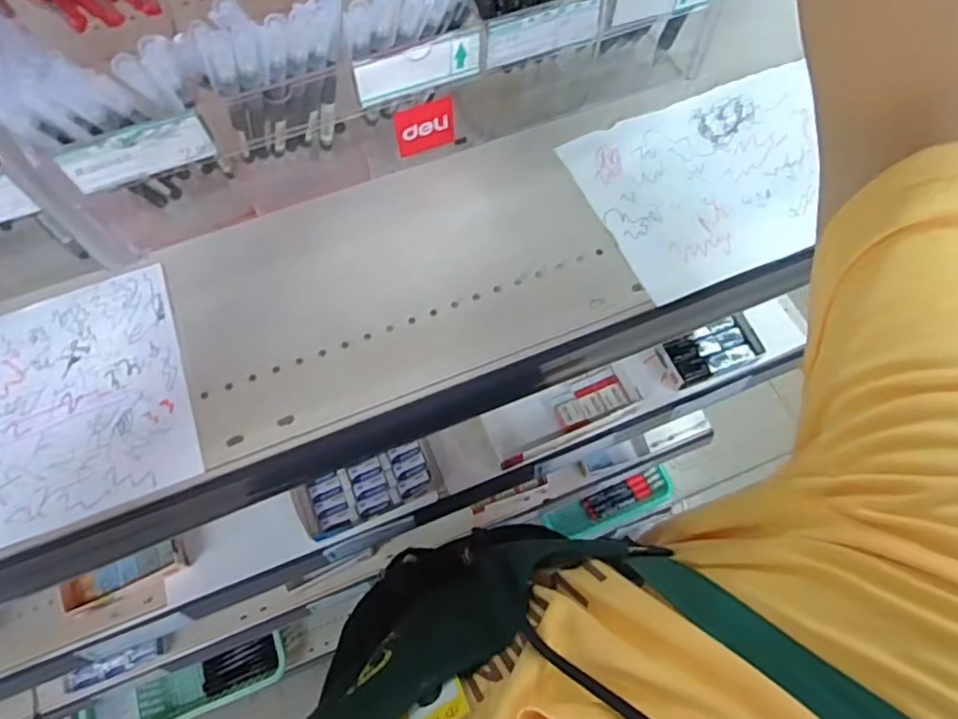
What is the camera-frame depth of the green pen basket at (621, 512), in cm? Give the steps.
Edge pixels: (548, 527), (669, 475)
Physical size parallel to the image plane ≈ 27.5 cm
Apparent size = √((669 − 548)² + (527 − 475)²) = 132 px
Focal length ≈ 610 px
Depth = focal length × physical size / apparent size = 610 × 27.5 / 132 = 127.1 cm
